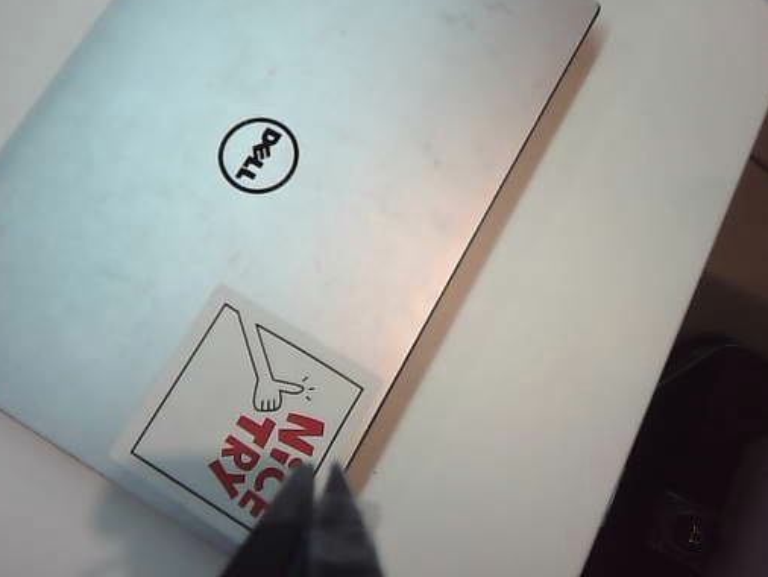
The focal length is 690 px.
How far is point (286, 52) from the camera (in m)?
0.359
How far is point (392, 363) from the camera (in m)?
0.319
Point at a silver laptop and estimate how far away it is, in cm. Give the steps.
Location: (193, 272)
Opposite edges: (63, 66), (441, 293)
Apparent span = √((441 - 63)² + (293 - 66)²) = 441 px
True span ≈ 22.5 cm
Depth = focal length · true span / apparent span = 690 · 22.5 / 441 = 35.2 cm
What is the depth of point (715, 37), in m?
0.381
